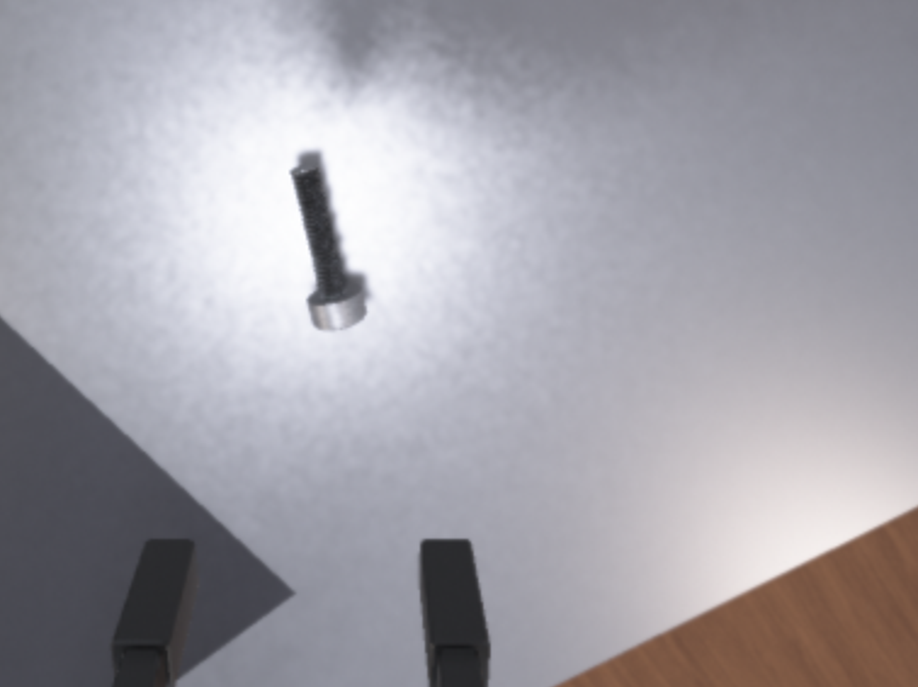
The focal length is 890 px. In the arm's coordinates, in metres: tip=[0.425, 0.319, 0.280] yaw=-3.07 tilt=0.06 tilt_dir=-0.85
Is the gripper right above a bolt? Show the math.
Bolt: pixel (319, 234)
Spot straight below the gripper: (350, 250)
Gap right in the image ~ -0.011 m
Gap up in the image ~ 0.012 m
Image right, in the arm's axes = (cos(yaw), sin(yaw)) = (cos(-3.07), sin(-3.07)) = (-0.997, -0.072)
Image up, in the arm's axes = (-sin(yaw), cos(yaw)) = (0.072, -0.997)
Move = gap right * image right + gap up * image up = -0.011 * (-0.997, -0.072) + 0.012 * (0.072, -0.997) = (0.012, -0.011) m
New position = tip + move = (0.425, 0.319) + (0.012, -0.011) = (0.437, 0.308) m
Distance to move = sqrt(0.012**2 + (-0.011)**2) = 0.016 m
Lined up (within 0.02 m)? 0.016 < 0.02, so yes
